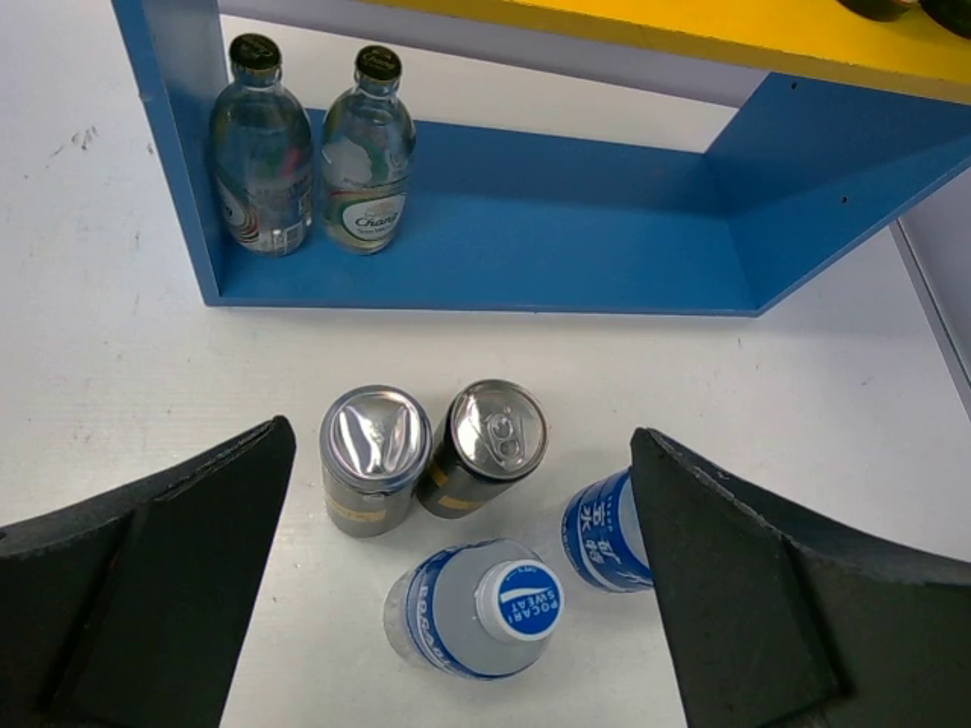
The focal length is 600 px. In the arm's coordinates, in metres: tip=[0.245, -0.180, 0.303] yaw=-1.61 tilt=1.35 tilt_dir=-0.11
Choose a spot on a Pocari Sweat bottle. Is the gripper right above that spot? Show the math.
Pocari Sweat bottle: pixel (474, 615)
Spot straight below the gripper: (345, 574)
Error right in the picture: about 0.037 m
Error up in the picture: about -0.035 m
Picture right, in the arm's axes = (cos(yaw), sin(yaw)) = (cos(-1.61), sin(-1.61)) = (-0.039, -0.999)
Picture up, in the arm's axes = (-sin(yaw), cos(yaw)) = (0.999, -0.039)
Move = error right * picture right + error up * picture up = 0.037 * (-0.039, -0.999) + (-0.035) * (0.999, -0.039) = (-0.036, -0.036) m
Target = tip + move = (0.245, -0.180) + (-0.036, -0.036) = (0.209, -0.216) m
Length of the move = sqrt((-0.036)^2 + (-0.036)^2) = 0.051 m
Lined up (within 0.02 m)? 0.051 >= 0.02, so no
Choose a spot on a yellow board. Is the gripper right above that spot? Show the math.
Yellow board: pixel (810, 38)
Spot straight below the gripper: (345, 574)
Error right in the picture: about 0.187 m
Error up in the picture: about 0.244 m
Picture right, in the arm's axes = (cos(yaw), sin(yaw)) = (cos(-1.61), sin(-1.61)) = (-0.039, -0.999)
Picture up, in the arm's axes = (-sin(yaw), cos(yaw)) = (0.999, -0.039)
Move = error right * picture right + error up * picture up = 0.187 * (-0.039, -0.999) + 0.244 * (0.999, -0.039) = (0.236, -0.196) m
Target = tip + move = (0.245, -0.180) + (0.236, -0.196) = (0.481, -0.376) m
Length of the move = sqrt(0.236^2 + (-0.196)^2) = 0.307 m
Lined up (within 0.02 m)? 0.307 >= 0.02, so no
